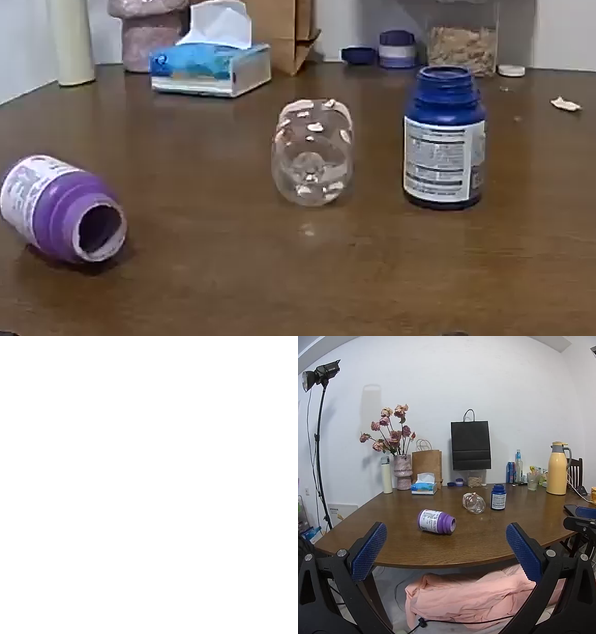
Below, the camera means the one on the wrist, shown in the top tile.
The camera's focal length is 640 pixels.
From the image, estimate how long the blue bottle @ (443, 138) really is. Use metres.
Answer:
0.107 meters
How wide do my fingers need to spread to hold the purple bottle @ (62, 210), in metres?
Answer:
0.064 meters
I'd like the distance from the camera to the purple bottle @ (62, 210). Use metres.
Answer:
0.397 meters
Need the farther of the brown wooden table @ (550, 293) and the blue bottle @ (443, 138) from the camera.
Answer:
The blue bottle
